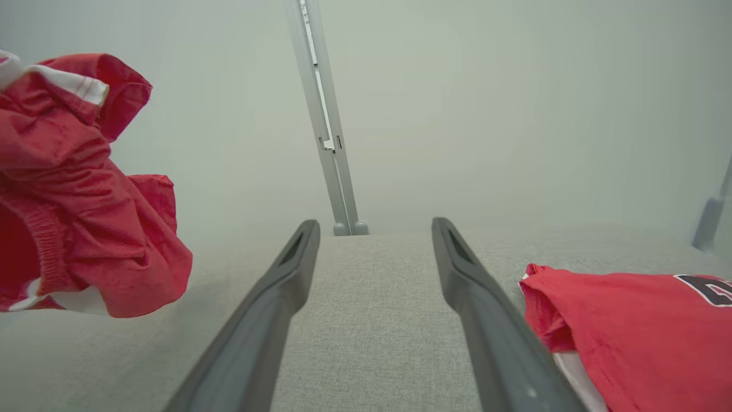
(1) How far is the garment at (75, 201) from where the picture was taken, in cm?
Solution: 20.3 cm.
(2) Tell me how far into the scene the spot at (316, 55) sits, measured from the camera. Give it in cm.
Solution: 69.5 cm.
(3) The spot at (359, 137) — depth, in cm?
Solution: 76.0 cm.
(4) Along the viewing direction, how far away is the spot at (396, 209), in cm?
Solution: 82.5 cm.
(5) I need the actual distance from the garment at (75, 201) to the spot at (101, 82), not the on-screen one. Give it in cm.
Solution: 9.4 cm.
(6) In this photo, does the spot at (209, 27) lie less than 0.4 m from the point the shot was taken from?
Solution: No.
